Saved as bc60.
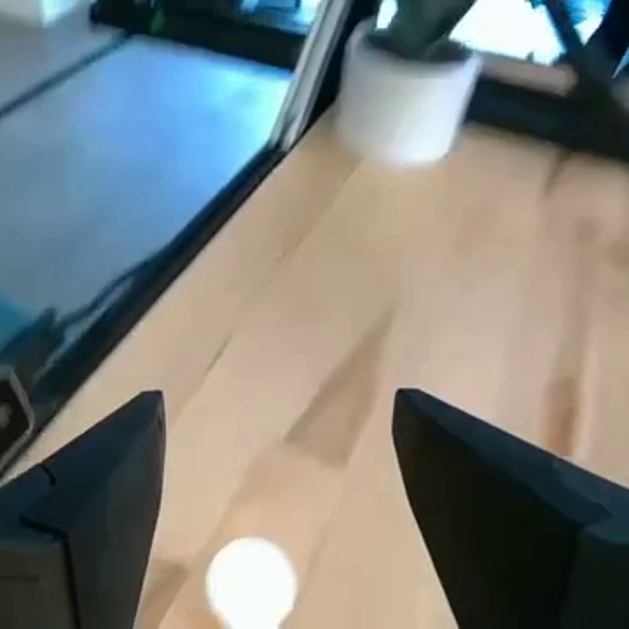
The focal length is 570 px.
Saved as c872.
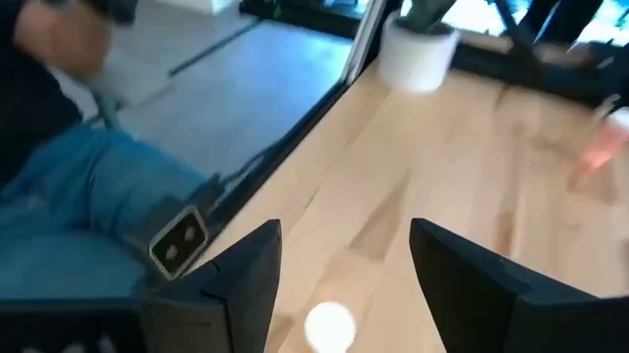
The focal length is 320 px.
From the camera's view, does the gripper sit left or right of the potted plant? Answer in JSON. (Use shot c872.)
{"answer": "left"}

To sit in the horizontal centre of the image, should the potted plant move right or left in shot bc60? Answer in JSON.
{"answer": "left"}

